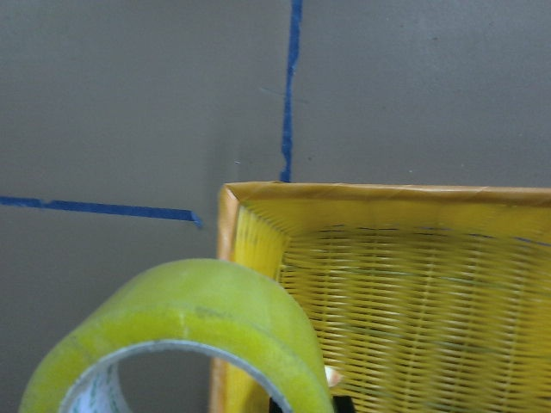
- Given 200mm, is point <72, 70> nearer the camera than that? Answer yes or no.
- No.
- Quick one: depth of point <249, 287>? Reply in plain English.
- Point <249, 287> sits 135mm from the camera.
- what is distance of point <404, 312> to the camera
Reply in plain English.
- From the lens, point <404, 312> is about 311mm away.
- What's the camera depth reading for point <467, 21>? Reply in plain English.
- Point <467, 21> appears at a camera distance of 310mm.
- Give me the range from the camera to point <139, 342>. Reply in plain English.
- The z-distance from the camera to point <139, 342> is 114mm.
